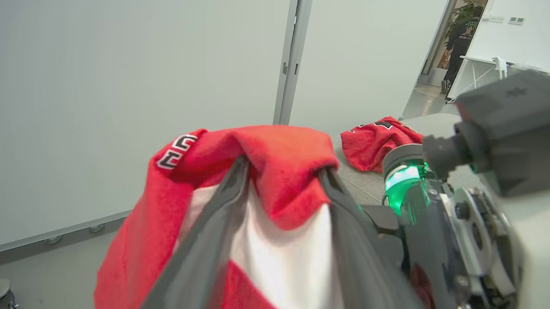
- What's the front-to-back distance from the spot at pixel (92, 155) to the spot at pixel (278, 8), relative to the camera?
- approximately 10.2 cm
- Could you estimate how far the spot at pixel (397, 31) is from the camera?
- approximately 100.8 cm
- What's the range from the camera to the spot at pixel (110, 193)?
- approximately 62.0 cm
